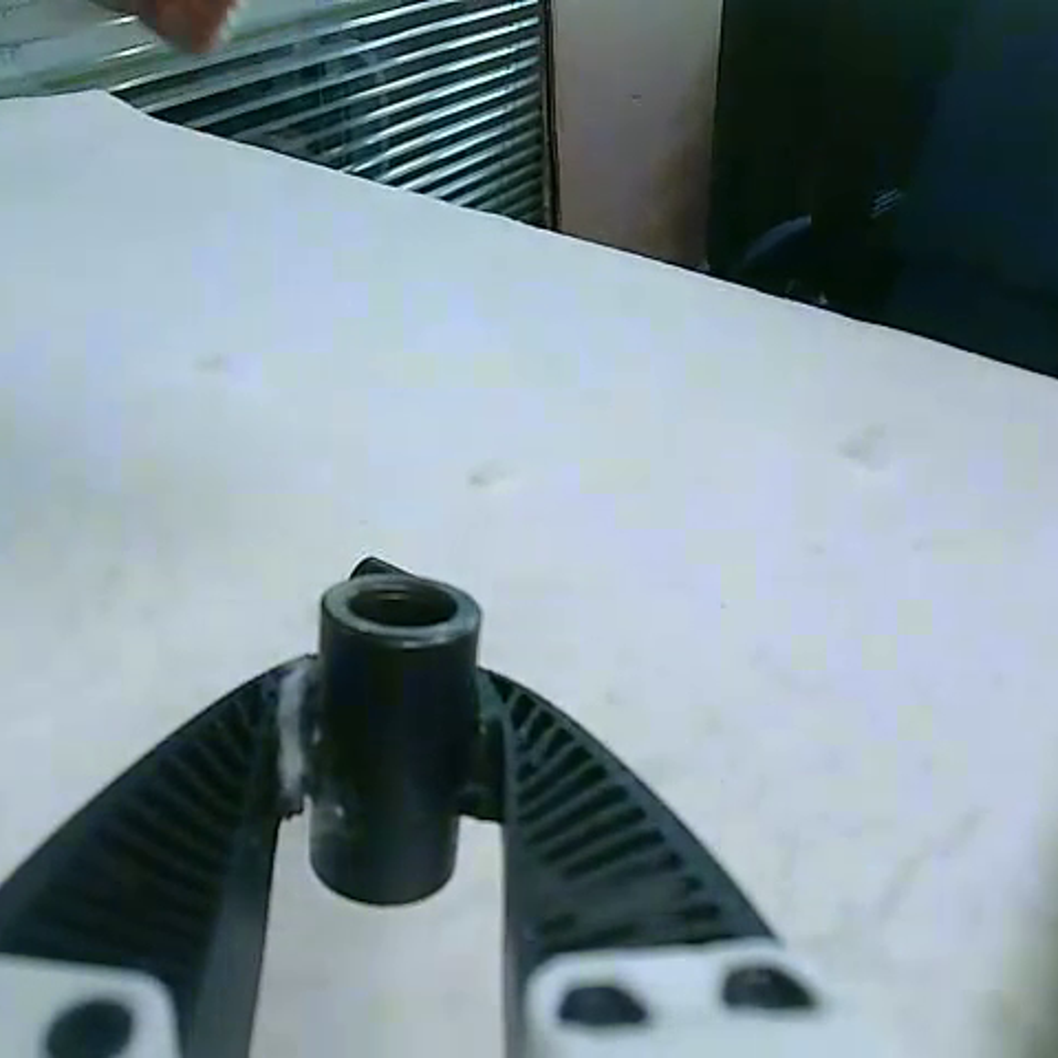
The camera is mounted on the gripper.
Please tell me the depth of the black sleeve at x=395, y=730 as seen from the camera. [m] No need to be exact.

It's 0.12 meters away.

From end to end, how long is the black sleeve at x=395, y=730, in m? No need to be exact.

It comes to about 0.04 meters.

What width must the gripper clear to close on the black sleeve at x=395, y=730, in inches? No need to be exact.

roughly 1 inch

